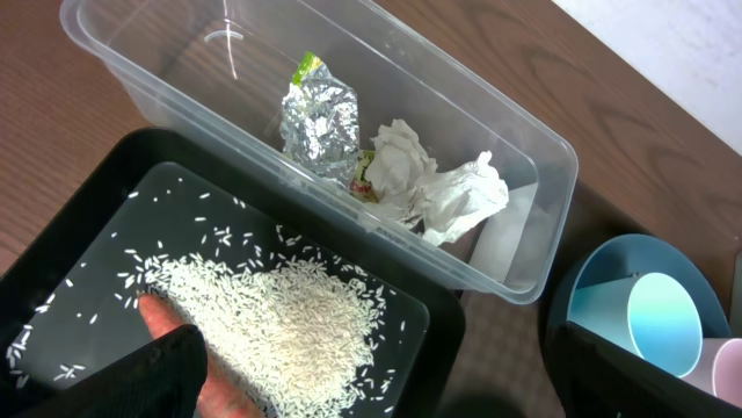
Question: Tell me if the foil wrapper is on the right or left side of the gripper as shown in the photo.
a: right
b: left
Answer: b: left

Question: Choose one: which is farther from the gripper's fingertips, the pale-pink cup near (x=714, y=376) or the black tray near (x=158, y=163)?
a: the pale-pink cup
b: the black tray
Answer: a: the pale-pink cup

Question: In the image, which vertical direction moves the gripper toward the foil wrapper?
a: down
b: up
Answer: b: up

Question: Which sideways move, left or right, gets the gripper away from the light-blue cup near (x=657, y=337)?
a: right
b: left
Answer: b: left

